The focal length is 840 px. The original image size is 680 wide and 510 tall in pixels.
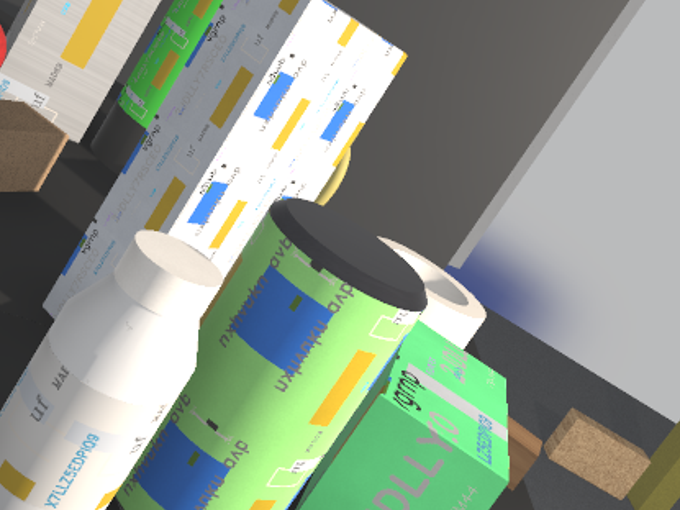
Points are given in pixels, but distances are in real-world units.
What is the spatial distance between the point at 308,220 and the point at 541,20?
76.1cm

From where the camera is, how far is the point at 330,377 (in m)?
0.280

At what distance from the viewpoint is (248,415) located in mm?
282

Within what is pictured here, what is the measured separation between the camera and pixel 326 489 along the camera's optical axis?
0.342 metres

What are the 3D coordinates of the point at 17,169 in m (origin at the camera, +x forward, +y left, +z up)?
(0.476, 0.176, 0.047)

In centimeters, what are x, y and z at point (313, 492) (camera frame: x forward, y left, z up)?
(34.3, 1.0, -9.6)

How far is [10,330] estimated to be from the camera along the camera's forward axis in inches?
14.45

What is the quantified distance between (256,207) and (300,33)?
9.2 cm

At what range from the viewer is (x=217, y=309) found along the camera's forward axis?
29.2 centimetres

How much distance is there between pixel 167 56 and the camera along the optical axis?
592 millimetres

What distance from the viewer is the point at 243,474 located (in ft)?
0.947

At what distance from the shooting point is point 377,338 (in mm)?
280

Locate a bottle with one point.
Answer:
(92,397)
